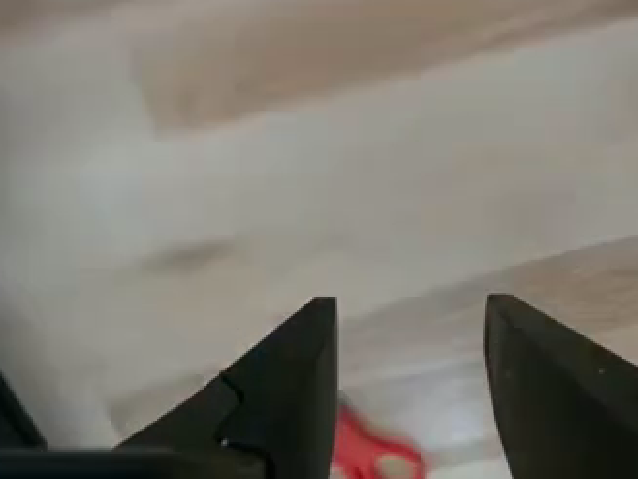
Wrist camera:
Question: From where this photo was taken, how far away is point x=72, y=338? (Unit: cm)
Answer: Around 26.1 cm.

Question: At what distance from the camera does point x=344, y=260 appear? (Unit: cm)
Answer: Approximately 24.9 cm.

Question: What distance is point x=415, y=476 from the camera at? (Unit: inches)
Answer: The camera is 12.2 in from point x=415, y=476.

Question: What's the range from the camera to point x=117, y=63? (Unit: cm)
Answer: Close to 20.9 cm.

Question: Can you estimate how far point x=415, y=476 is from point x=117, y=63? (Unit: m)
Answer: They're about 0.231 m apart.

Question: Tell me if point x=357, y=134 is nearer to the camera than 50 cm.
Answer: yep

